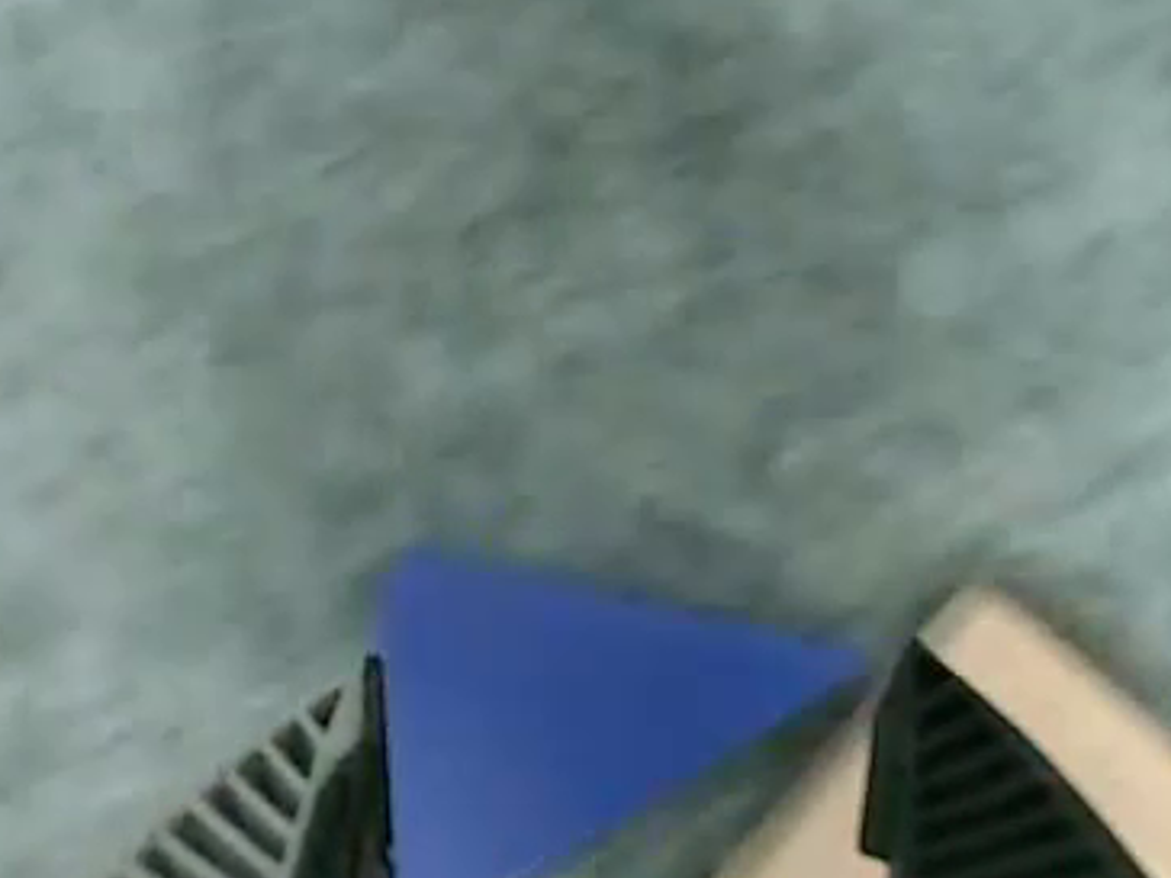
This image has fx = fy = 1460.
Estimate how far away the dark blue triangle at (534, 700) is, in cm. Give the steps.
Real size: about 3.2 cm
Opposite edges: (443, 557), (616, 828)
Size in the image = sqrt((616 - 443)^2 + (828 - 557)^2) = 322 px
Distance from the camera = focal length * real size / size in the image = 1460 * 3.2 / 322 = 14.5 cm
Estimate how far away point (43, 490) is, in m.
0.14
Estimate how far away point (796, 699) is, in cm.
14.3
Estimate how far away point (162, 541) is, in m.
0.14
